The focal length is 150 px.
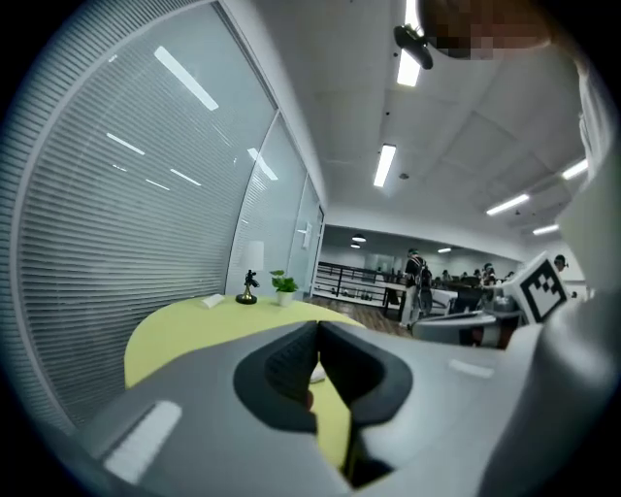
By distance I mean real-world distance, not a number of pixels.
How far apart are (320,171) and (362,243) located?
268.0 centimetres

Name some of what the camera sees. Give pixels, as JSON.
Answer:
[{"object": "table", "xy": [184, 326]}]

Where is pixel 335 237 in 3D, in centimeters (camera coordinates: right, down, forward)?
(69.4, -36.7, 467.0)

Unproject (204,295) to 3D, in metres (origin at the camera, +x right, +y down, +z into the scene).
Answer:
(-0.672, 0.289, 0.753)

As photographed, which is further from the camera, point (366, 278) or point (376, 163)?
point (366, 278)

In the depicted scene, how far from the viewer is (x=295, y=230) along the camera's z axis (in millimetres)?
2093

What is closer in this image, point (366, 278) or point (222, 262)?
point (222, 262)

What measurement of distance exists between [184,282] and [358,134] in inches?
130.95

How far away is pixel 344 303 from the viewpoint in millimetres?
3765

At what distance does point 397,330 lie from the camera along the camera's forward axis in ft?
7.34

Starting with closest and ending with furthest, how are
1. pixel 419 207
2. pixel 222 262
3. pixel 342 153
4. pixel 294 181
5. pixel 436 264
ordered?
pixel 222 262, pixel 294 181, pixel 342 153, pixel 419 207, pixel 436 264

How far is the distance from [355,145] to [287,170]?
81.15 inches

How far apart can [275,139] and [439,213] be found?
4549 mm

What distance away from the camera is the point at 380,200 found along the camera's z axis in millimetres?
3791

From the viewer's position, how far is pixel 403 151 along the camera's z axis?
2.54 m

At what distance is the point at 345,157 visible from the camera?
308.2 centimetres

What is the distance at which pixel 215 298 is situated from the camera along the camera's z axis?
0.70m

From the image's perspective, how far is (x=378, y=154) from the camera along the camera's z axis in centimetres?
274.3
